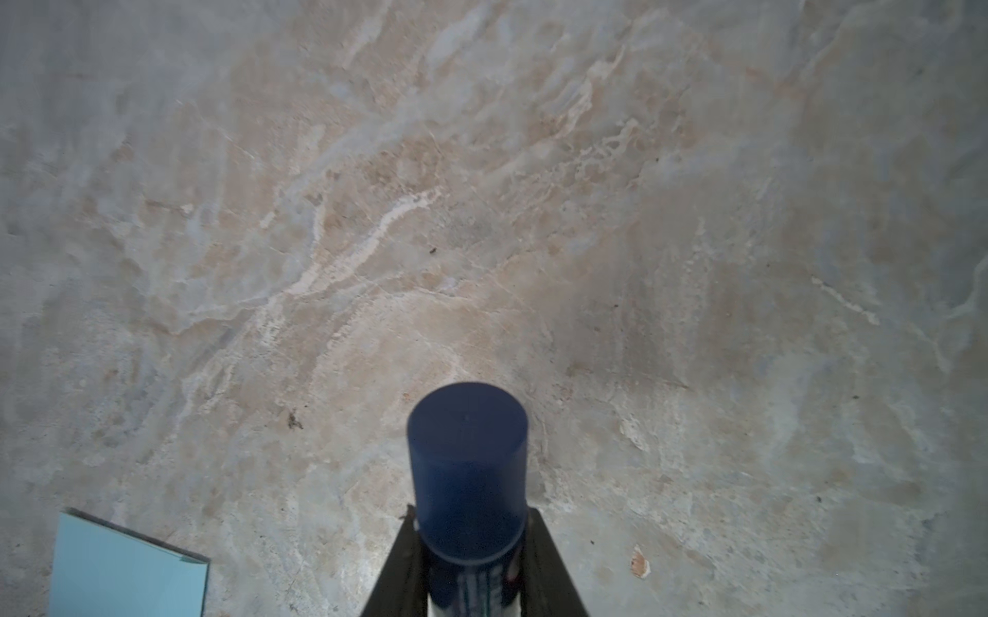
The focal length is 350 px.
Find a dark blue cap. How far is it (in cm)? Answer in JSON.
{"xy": [468, 422], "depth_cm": 6.8}
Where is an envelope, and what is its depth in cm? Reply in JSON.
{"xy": [115, 575], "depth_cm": 20.5}
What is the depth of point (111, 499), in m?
0.207
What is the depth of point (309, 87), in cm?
18.4
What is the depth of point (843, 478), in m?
0.133
